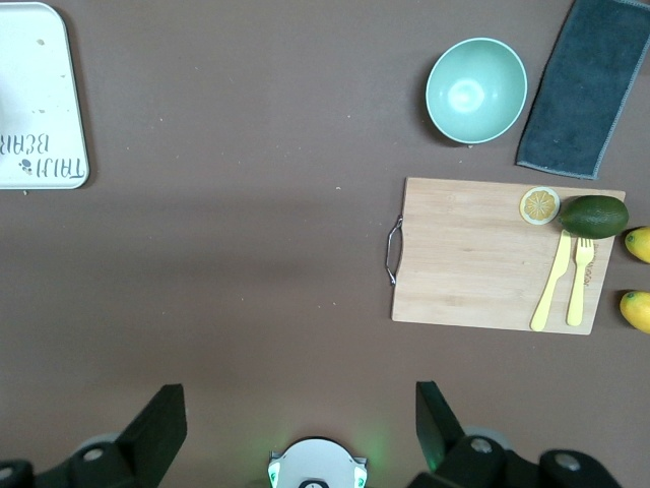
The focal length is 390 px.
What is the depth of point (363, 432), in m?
0.730
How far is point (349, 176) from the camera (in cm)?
61.3
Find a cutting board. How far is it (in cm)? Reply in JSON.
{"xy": [474, 263], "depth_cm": 62.6}
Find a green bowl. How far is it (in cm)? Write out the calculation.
Position in the image: (477, 85)
Edge pixels: (476, 38), (476, 142)
Size in the image = 142 − 38 = 104 px
Real size ≈ 13.6 cm
Depth = focal length × real size / size in the image = 390 × 13.6 / 104 = 51.0 cm
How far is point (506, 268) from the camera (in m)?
0.624
